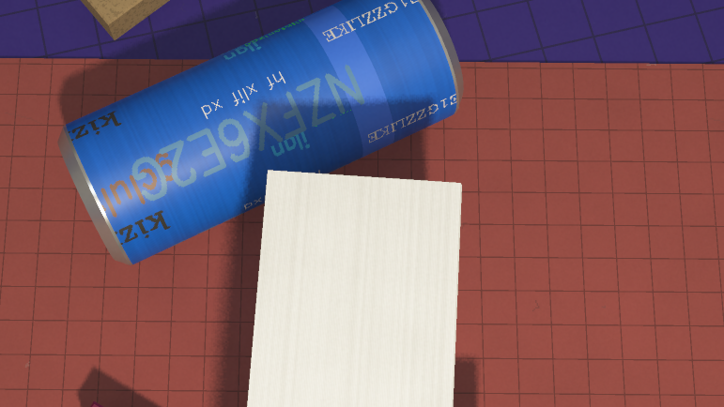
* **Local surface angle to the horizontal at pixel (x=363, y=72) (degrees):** 19
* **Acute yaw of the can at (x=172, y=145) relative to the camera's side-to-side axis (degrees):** 27
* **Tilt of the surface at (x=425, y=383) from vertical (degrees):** 90
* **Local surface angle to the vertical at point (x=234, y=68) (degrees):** 63
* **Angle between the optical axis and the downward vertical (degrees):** 17
